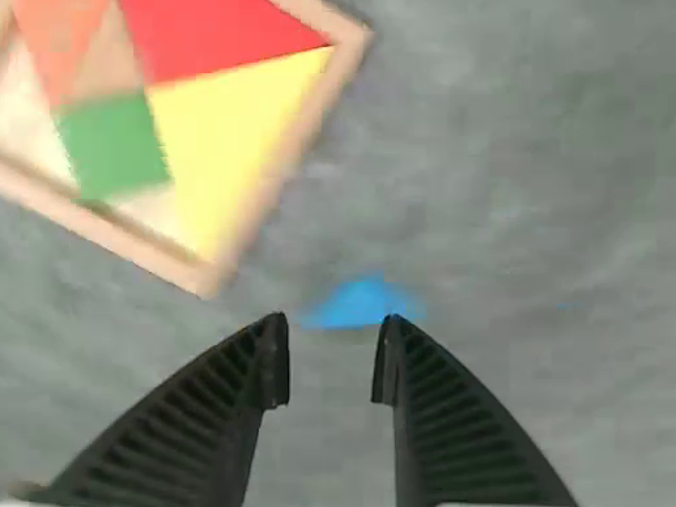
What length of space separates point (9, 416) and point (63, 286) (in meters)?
0.065

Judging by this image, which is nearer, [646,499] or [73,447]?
[73,447]

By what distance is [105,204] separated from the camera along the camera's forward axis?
0.759 feet

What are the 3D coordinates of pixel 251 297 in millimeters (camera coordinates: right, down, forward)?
(-37, 19, 251)

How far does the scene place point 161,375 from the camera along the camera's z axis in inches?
10.14

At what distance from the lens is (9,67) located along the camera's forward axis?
0.214 metres

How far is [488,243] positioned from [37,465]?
0.222 m

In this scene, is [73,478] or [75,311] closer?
[73,478]

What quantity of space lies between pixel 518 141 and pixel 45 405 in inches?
9.05

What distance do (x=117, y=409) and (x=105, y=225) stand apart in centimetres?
8.6

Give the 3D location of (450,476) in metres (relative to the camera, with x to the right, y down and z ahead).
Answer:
(0.016, 0.032, 0.085)

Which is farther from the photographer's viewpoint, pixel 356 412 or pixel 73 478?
pixel 356 412

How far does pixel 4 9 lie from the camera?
0.205m

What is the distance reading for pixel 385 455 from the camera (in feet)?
0.919

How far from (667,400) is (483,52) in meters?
0.188

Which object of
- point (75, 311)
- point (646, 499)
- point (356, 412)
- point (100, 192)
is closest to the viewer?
point (100, 192)

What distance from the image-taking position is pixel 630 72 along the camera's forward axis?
237mm

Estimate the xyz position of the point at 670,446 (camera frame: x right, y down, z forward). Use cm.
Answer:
(16.2, 9.4, 29.2)

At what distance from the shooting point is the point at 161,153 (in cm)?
22.1

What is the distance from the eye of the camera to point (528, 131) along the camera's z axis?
24.0 centimetres

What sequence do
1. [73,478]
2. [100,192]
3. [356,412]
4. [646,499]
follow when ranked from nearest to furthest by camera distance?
[73,478] < [100,192] < [356,412] < [646,499]

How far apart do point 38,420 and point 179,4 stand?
18.4cm

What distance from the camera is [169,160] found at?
0.728 ft
